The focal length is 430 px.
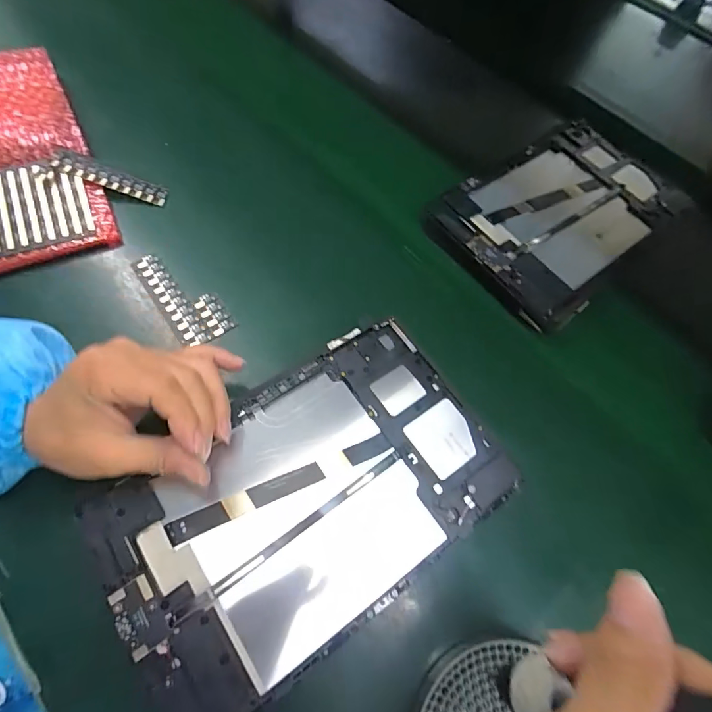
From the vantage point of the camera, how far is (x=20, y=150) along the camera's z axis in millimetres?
378

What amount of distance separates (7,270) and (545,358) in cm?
44.0

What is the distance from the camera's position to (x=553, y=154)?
1.454 ft

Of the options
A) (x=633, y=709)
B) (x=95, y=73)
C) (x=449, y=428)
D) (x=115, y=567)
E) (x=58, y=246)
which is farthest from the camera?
(x=95, y=73)

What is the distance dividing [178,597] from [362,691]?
0.12 meters

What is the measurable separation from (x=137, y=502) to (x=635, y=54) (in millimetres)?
910

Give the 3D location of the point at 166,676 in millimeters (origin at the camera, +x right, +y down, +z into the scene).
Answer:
(-97, 165, 222)

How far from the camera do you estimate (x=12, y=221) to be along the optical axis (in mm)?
352

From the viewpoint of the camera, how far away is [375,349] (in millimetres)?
313

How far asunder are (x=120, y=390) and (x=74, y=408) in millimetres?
29

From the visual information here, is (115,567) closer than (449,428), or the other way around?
(115,567)

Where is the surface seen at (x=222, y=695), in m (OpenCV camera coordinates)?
(-0.068, 0.173, 0.219)

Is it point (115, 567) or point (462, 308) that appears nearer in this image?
point (115, 567)

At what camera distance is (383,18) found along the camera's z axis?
595 mm

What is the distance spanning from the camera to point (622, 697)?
131 mm

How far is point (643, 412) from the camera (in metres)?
0.35

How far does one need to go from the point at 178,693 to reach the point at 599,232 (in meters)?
0.46

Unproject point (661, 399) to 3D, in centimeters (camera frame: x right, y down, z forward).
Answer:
(25.1, 3.6, 35.5)

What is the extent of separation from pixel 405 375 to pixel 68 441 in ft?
0.67

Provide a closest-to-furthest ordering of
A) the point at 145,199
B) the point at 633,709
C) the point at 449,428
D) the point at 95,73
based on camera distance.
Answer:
the point at 633,709, the point at 449,428, the point at 145,199, the point at 95,73

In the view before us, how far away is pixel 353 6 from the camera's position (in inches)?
23.25

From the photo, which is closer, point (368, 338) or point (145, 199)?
point (368, 338)

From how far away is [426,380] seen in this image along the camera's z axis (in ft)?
1.01
